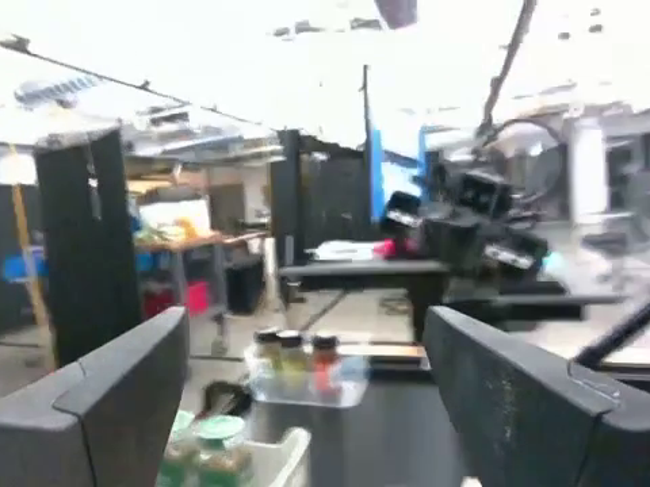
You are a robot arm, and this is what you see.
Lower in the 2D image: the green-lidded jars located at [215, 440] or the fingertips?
In the 2D image, the green-lidded jars located at [215, 440] appears lower than the fingertips.
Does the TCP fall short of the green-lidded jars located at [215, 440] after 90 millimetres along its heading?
yes
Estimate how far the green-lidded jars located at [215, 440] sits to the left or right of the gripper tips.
0.061 metres left, approximately.
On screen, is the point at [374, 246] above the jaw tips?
Yes.
